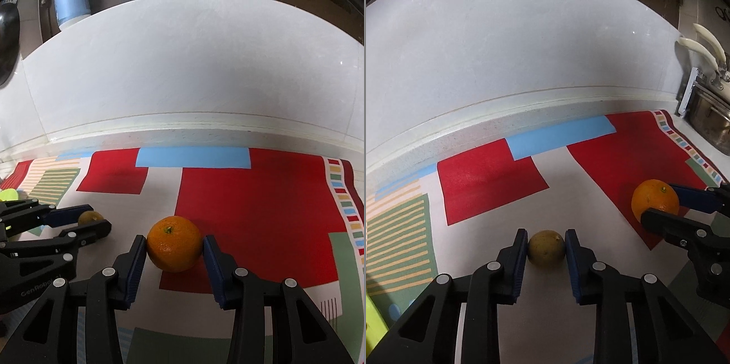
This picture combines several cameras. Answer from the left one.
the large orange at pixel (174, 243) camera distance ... 4.0 inches.
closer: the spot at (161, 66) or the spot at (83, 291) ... The spot at (83, 291).
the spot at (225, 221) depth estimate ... 6.5 inches.
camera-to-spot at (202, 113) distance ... 9.2 inches.
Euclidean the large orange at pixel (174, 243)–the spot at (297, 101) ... 9.9 inches.
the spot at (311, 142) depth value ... 8.2 inches.
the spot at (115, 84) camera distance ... 8.4 inches.
